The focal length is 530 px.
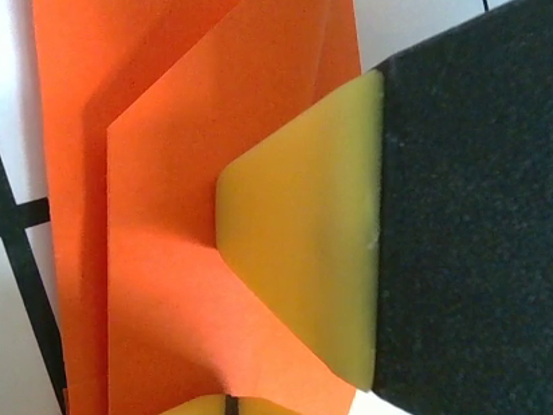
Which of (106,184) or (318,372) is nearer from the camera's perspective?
(106,184)

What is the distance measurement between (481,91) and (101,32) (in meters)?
0.067

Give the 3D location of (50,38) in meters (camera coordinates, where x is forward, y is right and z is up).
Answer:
(0.085, -0.037, 0.028)

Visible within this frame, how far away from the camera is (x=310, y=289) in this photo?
0.201 ft

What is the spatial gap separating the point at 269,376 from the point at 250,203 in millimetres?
45

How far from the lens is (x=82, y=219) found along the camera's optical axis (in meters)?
0.086

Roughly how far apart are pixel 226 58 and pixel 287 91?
16 mm

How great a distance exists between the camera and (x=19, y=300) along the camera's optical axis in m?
0.080

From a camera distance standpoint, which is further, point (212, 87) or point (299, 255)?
point (212, 87)

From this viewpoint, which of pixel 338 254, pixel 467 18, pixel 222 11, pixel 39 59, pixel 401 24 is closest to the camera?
pixel 338 254

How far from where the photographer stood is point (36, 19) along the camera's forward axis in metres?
0.084

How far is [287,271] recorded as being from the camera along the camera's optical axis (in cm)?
6.6

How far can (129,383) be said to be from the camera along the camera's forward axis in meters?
0.085

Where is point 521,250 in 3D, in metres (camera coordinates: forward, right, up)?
(0.052, 0.023, -0.004)

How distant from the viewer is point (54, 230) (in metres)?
0.083

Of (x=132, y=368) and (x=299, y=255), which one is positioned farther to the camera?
(x=132, y=368)

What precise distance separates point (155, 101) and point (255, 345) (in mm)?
49

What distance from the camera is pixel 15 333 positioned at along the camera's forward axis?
0.078m

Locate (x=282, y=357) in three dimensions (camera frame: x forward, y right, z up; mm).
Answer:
(108, 1, -31)

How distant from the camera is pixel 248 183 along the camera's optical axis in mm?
78

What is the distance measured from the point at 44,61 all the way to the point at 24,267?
3.4 centimetres

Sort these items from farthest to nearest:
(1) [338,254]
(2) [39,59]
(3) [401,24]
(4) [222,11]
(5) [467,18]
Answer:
(5) [467,18]
(3) [401,24]
(4) [222,11]
(2) [39,59]
(1) [338,254]
